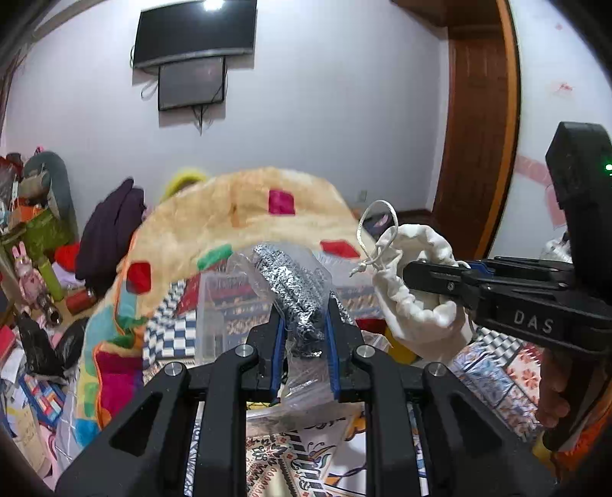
Pixel (x=319, y=45) is how far from the camera?
=> 44.9 inches
Report the depth value at pixel (x=451, y=184).
=> 73.1 inches
Can you see the pouch?
=> yep
